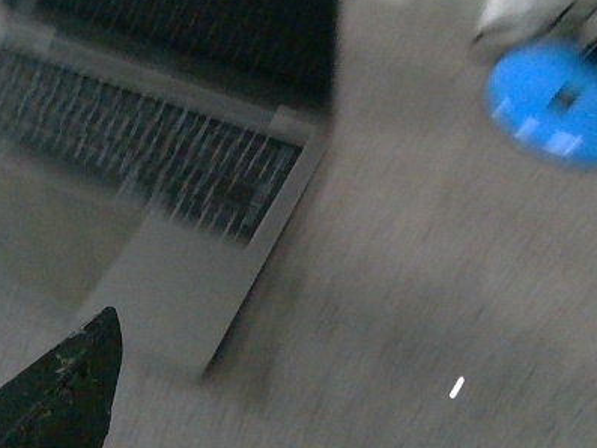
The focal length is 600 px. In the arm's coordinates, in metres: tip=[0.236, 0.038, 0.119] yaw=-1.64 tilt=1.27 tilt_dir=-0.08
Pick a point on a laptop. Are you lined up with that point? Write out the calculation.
Laptop: at (119, 157)
Where the gripper would land if lowered vertically: below the picture
Offset right in the picture ≈ -0.132 m
Offset up in the picture ≈ 0.251 m
Picture right, in the arm's axes = (cos(yaw), sin(yaw)) = (cos(-1.64), sin(-1.64)) = (-0.069, -0.998)
Picture up, in the arm's axes = (-sin(yaw), cos(yaw)) = (0.998, -0.069)
Move = offset right × picture right + offset up × picture up = -0.132 × (-0.069, -0.998) + 0.251 × (0.998, -0.069) = (0.260, 0.114) m
Target = tip + move = (0.236, 0.038) + (0.260, 0.114) = (0.496, 0.152) m
Length of the move = √(0.260² + 0.114²) = 0.284 m
Lined up (within 0.02 m)? 0.284 ≥ 0.02, so no
